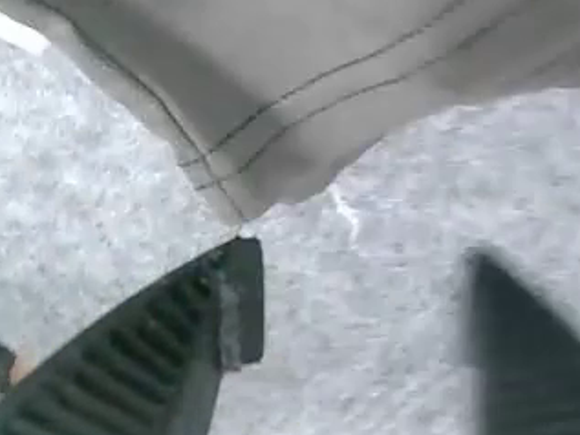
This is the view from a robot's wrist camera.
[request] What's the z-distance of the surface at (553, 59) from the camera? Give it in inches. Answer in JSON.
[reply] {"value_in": 6.7}
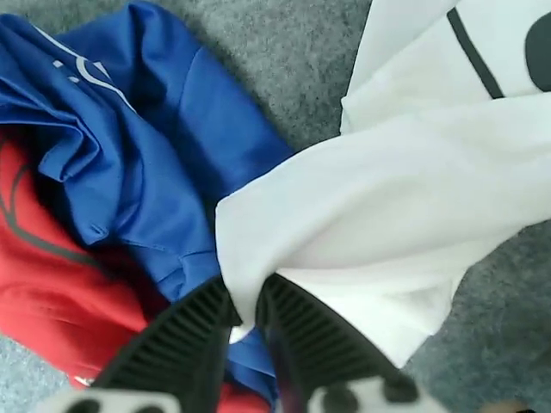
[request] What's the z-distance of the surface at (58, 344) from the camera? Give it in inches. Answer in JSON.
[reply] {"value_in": 6.6}
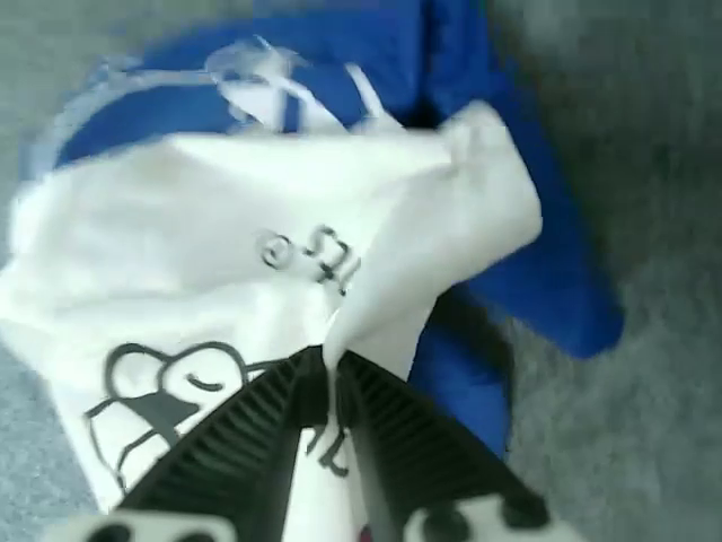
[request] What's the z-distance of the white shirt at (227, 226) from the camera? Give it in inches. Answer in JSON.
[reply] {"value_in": 6.4}
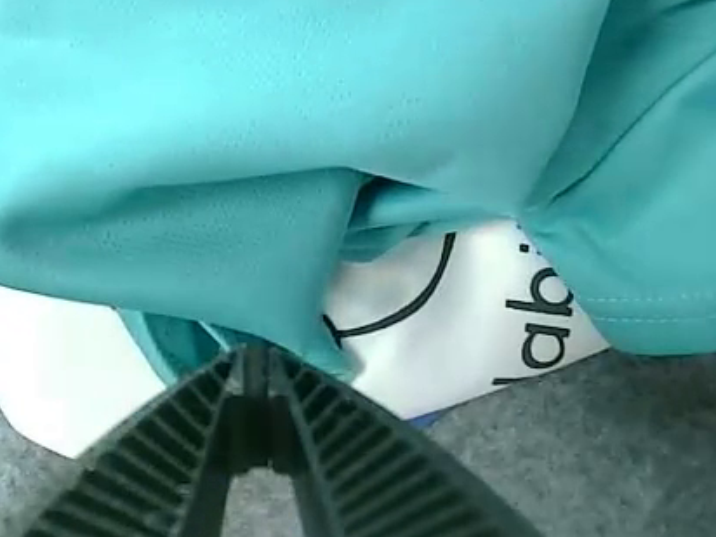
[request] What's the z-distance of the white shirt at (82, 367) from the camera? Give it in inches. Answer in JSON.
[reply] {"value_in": 9.8}
